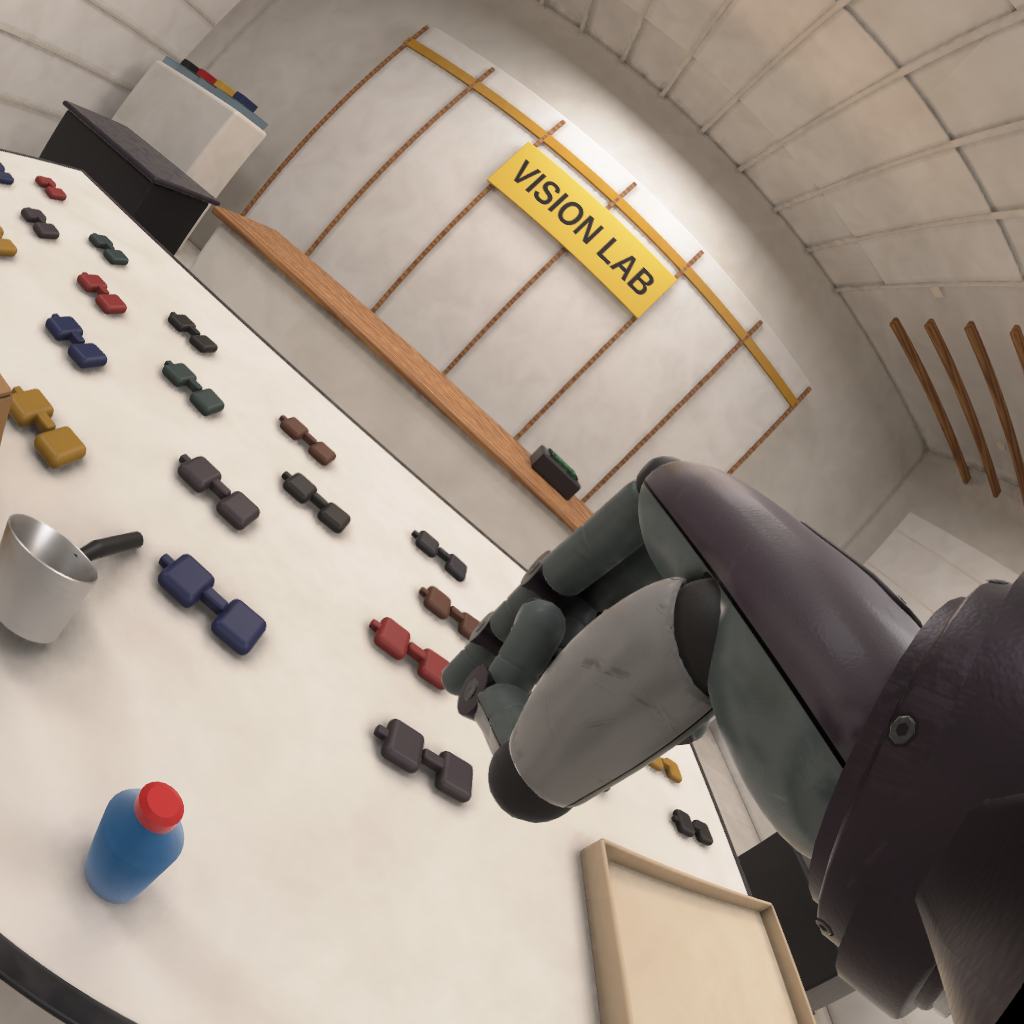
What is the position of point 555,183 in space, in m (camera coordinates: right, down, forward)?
(0.371, -2.803, 3.580)

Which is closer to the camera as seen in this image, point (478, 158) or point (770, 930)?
point (770, 930)

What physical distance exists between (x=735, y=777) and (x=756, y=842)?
0.821m

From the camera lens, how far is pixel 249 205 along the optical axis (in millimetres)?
3569

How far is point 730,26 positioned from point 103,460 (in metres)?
4.279

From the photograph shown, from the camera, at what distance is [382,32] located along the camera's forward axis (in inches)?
124.41

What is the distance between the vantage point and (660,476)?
0.383ft

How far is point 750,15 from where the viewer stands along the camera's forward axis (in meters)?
1.831

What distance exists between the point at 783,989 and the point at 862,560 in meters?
5.301

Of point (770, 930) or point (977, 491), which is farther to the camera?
point (977, 491)

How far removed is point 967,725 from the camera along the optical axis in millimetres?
30

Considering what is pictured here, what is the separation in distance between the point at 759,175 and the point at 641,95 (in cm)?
136.9

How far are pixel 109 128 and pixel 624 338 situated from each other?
4.537 metres

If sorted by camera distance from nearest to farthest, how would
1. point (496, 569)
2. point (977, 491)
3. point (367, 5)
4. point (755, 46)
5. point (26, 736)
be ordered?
point (26, 736) < point (496, 569) < point (755, 46) < point (367, 5) < point (977, 491)

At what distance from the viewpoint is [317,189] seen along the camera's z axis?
3591 millimetres

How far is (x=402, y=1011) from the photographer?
29.5 centimetres

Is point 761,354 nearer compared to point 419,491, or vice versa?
point 419,491

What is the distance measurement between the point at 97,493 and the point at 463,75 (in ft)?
15.614

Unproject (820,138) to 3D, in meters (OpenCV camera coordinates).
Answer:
(2.333, -2.825, 2.472)

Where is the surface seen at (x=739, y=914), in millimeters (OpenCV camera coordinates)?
(519, 918, 782)

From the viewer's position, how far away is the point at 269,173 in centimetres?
365.8

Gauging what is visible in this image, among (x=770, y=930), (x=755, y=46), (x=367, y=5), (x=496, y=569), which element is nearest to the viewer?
(x=770, y=930)

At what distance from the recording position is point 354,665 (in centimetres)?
67.9
